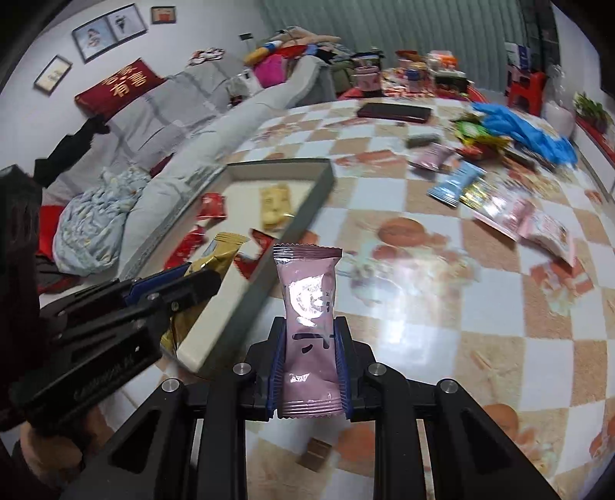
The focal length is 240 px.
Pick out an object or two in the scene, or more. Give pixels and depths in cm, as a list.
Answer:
- checkered table [423, 307]: 17.6 cm
- grey sofa [184, 127]: 129.2 cm
- gold packet [210, 265]: 14.2 cm
- dark flat case [393, 111]: 39.5 cm
- pink snack packet [309, 307]: 11.4 cm

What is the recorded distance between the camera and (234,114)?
119.2 centimetres

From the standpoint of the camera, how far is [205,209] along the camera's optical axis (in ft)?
1.041

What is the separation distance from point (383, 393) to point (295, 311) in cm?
5.9

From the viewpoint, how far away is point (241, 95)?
1475 millimetres

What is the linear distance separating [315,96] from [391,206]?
2.089 metres

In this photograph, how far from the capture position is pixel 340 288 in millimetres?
211

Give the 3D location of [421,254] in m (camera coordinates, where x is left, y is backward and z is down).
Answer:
(-0.104, -0.204, -0.008)

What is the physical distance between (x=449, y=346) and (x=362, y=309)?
0.080 m

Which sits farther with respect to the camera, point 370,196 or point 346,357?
point 370,196

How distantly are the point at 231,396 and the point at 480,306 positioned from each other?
191mm

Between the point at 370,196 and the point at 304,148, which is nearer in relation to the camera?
the point at 370,196

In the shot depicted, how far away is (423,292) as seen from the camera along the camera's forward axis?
0.184 m

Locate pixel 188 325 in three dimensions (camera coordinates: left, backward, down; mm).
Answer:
(77, -132, 39)

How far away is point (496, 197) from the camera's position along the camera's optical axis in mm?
192

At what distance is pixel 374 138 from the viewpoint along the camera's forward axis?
35.2cm

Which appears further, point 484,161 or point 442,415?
point 484,161

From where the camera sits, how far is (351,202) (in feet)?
0.895
